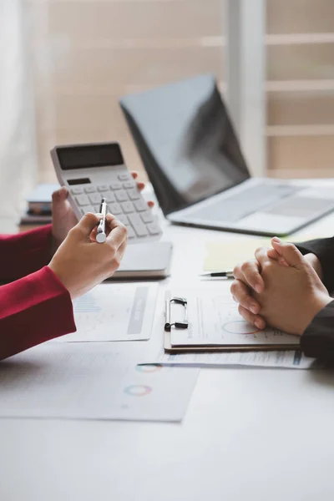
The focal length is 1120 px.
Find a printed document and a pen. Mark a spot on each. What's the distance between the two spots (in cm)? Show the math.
Printed document: at (219, 322), depth ≈ 164.5 cm
Pen: at (102, 223), depth ≈ 161.3 cm
Offset across the image ≈ 22.3 cm
Depth offset = 164.5 − 161.3 = 3.2 cm
Total distance = √(offset across the image² + depth offset²) = √(22.3² + 3.2²) = 22.5 cm
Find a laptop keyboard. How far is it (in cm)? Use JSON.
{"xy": [245, 202], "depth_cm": 240.9}
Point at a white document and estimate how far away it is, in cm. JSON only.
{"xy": [240, 360], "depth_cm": 152.5}
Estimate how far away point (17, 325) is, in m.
1.53
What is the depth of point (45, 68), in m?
3.13
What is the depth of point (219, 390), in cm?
145.4
